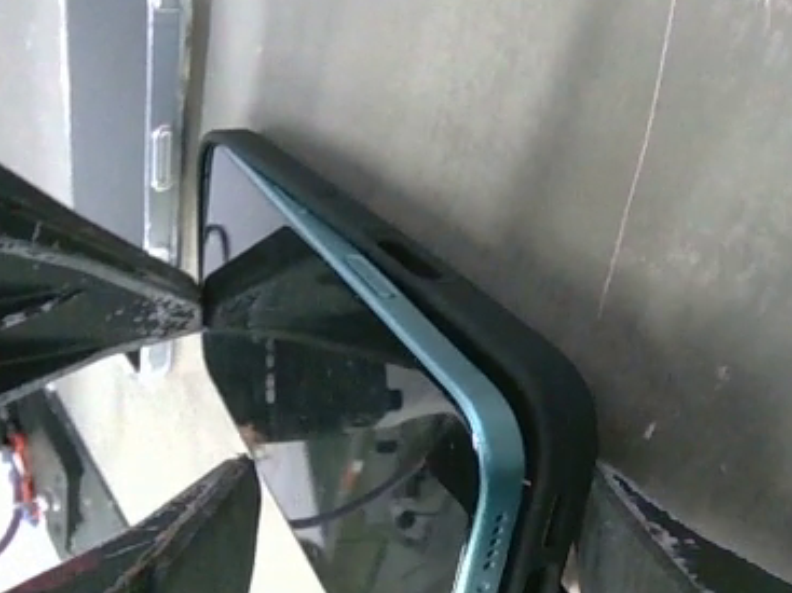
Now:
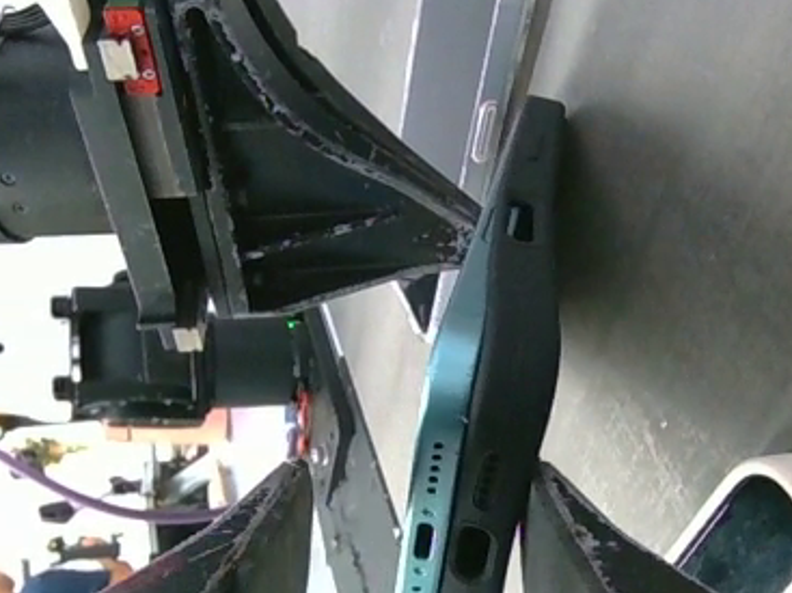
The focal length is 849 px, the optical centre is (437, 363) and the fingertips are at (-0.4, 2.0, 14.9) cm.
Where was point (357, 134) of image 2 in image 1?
[12, 212]
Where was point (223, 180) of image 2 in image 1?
out of view
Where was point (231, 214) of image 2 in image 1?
out of view
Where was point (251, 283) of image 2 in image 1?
out of view
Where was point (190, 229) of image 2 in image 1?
out of view
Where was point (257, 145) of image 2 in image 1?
out of view
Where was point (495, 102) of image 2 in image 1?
[168, 126]
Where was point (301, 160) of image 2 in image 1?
out of view
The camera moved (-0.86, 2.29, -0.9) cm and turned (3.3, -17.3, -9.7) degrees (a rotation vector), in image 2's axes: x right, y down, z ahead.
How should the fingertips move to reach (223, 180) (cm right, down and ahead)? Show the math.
Match in image 1: out of view, so can't triangulate
Depth ~ 21.5 cm
Right of the camera = (x - centre x) * depth / focal length = (223 - 437) * 21.5 / 849 = -5.4 cm
Down from the camera = (y - centre y) * depth / focal length = (180 - 363) * 21.5 / 849 = -4.6 cm
From the fingertips = (right, down, depth) - fingertips = (-5.4, -4.6, 21.5) - (-0.4, 2.0, 14.9) = (-5.0, -6.6, 6.6) cm
If I closed now, would that point be between the fingertips? no
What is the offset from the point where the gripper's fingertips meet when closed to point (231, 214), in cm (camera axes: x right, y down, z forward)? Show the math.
Match in image 1: out of view, so can't triangulate
Depth ~ 22.4 cm
Right of the camera = (x - centre x) * depth / focal length = (231 - 437) * 22.4 / 849 = -5.4 cm
Down from the camera = (y - centre y) * depth / focal length = (214 - 363) * 22.4 / 849 = -3.9 cm
From the fingertips = (right, down, depth) - fingertips = (-5.4, -3.9, 22.4) - (-0.4, 2.0, 14.9) = (-5.0, -5.9, 7.5) cm
If I closed now, would that point be between the fingertips? no
